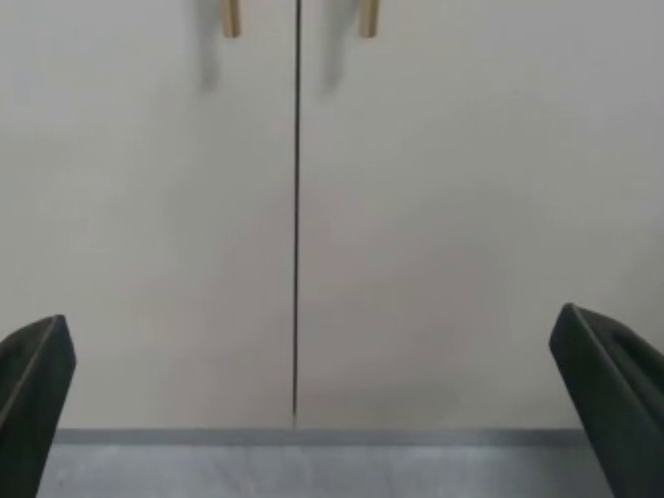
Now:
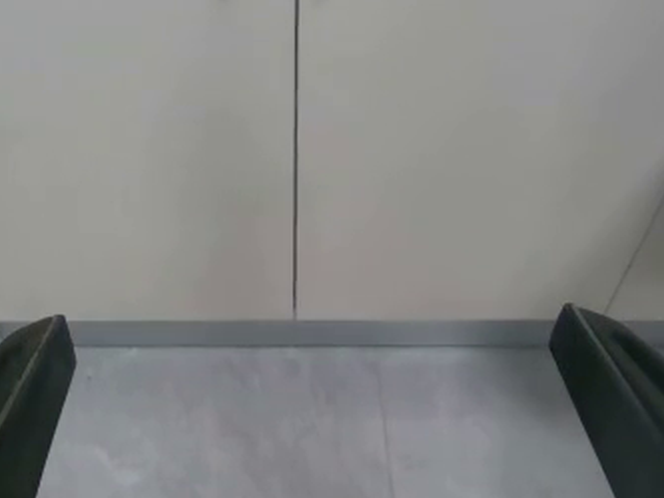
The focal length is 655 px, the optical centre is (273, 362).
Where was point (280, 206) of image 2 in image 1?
[278, 317]
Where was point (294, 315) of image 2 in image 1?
[293, 423]
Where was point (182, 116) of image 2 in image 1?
[157, 224]
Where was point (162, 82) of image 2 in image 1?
[131, 188]
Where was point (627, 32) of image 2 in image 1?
out of view
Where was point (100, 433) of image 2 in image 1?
out of view
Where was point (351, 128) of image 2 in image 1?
[365, 237]
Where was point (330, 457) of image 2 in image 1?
out of view
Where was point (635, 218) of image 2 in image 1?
out of view
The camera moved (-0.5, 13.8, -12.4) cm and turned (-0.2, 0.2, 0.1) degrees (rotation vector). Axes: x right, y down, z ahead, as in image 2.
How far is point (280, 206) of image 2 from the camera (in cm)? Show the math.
Match in image 1: (278, 317)
Lens distortion: small
Without the rotation = (278, 317) rotated by (0.2, -0.2, -0.1) degrees = (276, 315)
Disparity in y = 315 - 206 = 109 px
Pixels from centre = 315 - 362 = -47 px
Depth = (focal length * move down - pixels from centre * move ahead) / disparity = (655 * 13.8 - (-47) * (-12.4)) / 109 = (9039 - 582.8) / 109 = 8456.2 / 109 = 77.6 cm
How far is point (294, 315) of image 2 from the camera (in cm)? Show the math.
Match in image 1: (293, 423)
Lens distortion: small
Without the rotation = (293, 423) rotated by (0.2, -0.2, -0.1) degrees = (291, 421)
Disparity in y = 421 - 315 = 106 px
Pixels from centre = 421 - 362 = 59 px
Depth = (focal length * move down - pixels from centre * move ahead) / disparity = (655 * 13.8 - 59 * (-12.4)) / 106 = (9039 - (-731.6)) / 106 = 9770.6 / 106 = 92.2 cm
